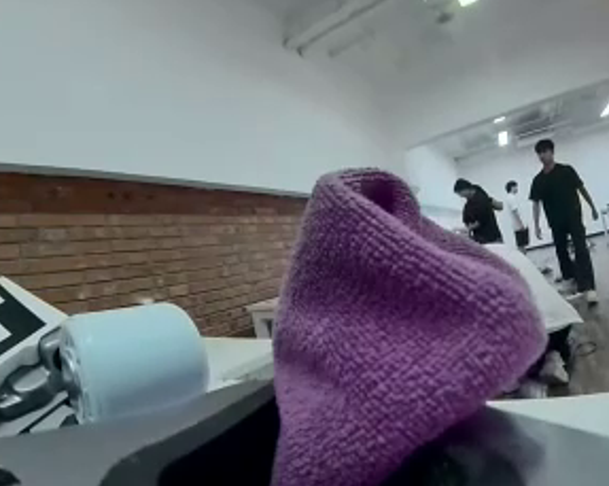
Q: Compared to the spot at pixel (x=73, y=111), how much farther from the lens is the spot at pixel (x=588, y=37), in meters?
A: 1.19 metres.
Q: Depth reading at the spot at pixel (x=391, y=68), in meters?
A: 3.51 metres.
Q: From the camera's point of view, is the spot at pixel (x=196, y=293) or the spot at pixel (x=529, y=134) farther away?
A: The spot at pixel (x=529, y=134).
